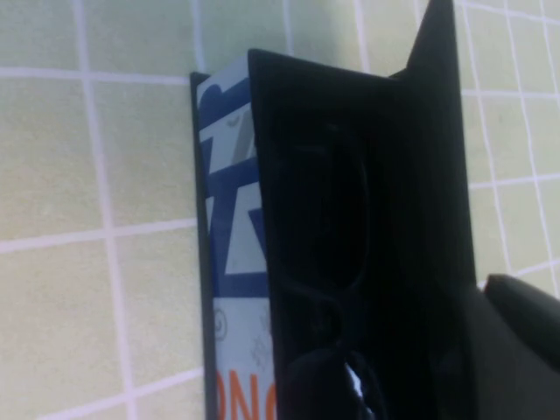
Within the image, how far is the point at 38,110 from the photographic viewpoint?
0.152 meters

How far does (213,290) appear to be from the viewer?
17.0 cm

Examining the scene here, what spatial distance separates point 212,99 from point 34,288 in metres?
0.076

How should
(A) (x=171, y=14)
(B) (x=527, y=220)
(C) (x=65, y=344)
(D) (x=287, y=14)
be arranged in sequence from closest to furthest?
(C) (x=65, y=344) → (A) (x=171, y=14) → (D) (x=287, y=14) → (B) (x=527, y=220)

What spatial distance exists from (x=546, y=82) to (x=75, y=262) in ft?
0.975

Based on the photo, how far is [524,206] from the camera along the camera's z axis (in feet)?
0.976

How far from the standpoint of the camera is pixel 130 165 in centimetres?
16.6

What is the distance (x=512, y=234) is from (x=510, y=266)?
18 mm

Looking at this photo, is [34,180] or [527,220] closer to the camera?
[34,180]

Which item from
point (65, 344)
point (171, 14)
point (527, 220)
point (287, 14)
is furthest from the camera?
point (527, 220)

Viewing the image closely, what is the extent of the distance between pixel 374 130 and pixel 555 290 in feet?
0.647

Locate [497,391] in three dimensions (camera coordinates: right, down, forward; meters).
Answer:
(0.029, 0.023, 0.071)

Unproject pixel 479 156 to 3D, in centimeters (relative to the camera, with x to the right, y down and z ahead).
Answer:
(10.5, -3.4, 28.0)

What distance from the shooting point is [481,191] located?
278mm

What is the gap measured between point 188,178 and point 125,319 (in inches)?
1.96

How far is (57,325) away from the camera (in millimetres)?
148

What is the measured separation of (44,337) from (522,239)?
9.72 inches

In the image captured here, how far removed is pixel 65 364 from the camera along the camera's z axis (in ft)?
0.485

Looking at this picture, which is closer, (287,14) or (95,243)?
(95,243)

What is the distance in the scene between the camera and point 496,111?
29.6 centimetres

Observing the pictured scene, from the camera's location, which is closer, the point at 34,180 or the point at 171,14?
the point at 34,180

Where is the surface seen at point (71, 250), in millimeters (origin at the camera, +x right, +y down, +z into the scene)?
(-59, 8, 152)

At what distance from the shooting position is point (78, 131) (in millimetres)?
158
